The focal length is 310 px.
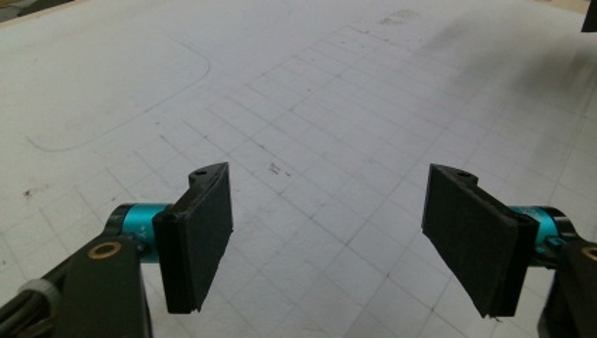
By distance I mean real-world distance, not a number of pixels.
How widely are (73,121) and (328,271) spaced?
20.8 cm

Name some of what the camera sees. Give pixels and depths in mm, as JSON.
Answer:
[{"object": "gridded white mat", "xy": [303, 106], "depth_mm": 231}]

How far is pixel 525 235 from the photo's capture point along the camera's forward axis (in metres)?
0.066

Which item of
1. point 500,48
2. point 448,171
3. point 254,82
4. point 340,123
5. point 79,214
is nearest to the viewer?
point 448,171

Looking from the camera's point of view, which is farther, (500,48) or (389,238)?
(500,48)

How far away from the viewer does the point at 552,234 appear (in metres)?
0.073

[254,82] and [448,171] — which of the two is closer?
[448,171]

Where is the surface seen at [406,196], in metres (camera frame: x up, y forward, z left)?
(-0.016, 0.180, -0.063)

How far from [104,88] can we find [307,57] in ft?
0.561

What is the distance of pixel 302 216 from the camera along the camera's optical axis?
0.559 ft

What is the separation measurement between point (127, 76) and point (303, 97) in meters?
0.150

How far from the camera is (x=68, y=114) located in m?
0.224

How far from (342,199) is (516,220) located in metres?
0.112

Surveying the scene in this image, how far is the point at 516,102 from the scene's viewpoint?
9.27 inches

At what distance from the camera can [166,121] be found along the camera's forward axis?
22.0cm

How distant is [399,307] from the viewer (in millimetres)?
140

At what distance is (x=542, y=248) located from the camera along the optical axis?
0.233 feet

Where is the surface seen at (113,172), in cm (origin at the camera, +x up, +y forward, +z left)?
(-0.2, 18.9, 11.6)
